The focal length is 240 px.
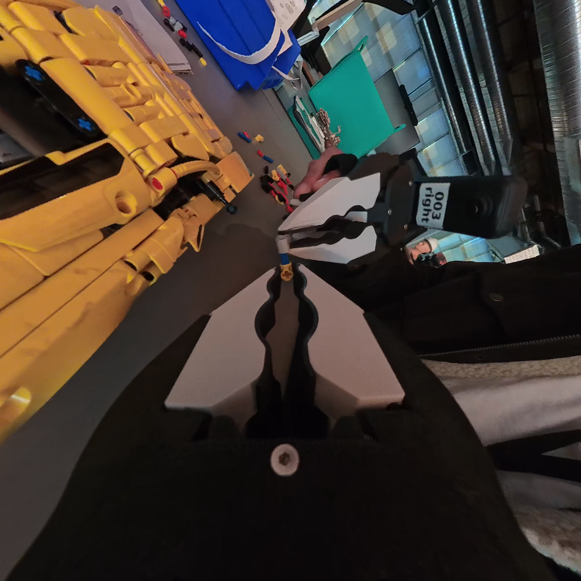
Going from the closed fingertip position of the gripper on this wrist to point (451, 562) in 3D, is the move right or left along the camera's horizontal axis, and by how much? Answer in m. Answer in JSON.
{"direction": "right", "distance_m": 0.025}

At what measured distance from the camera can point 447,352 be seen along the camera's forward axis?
30.1 cm

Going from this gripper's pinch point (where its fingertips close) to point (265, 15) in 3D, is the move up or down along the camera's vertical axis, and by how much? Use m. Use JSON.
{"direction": "up", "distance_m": 0.355}

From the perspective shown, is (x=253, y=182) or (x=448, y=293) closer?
(x=253, y=182)

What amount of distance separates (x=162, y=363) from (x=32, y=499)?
7.0 cm

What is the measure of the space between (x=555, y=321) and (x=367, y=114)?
124.3 centimetres

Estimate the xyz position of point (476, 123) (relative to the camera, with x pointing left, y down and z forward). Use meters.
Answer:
(-3.564, -3.203, 4.679)

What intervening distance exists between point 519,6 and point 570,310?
18.231 feet

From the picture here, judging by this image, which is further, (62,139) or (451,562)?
(62,139)

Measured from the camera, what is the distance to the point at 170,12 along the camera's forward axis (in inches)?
12.42

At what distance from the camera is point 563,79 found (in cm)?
241.1

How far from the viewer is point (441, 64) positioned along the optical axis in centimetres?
476.3

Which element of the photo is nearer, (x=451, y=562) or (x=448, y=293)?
(x=451, y=562)

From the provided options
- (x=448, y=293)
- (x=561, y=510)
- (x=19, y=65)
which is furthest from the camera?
(x=448, y=293)

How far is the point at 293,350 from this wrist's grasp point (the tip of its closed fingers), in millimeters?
116

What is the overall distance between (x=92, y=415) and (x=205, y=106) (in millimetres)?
331

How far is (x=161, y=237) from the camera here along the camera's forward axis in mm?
109

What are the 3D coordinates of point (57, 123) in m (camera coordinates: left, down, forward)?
(0.073, -0.053, 0.077)

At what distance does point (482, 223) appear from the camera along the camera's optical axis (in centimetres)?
18.8

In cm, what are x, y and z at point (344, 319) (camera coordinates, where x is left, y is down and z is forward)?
(-2.0, 1.1, 9.2)

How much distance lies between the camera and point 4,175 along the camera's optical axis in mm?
63

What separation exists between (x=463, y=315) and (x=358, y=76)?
125.3cm

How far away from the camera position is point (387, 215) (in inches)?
8.39

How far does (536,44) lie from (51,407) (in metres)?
5.719

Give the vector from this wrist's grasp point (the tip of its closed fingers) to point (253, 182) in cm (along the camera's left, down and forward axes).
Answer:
(4.8, -12.6, 16.4)

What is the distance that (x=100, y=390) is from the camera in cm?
11.0

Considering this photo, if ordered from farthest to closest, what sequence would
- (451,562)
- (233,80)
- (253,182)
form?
(233,80) → (253,182) → (451,562)
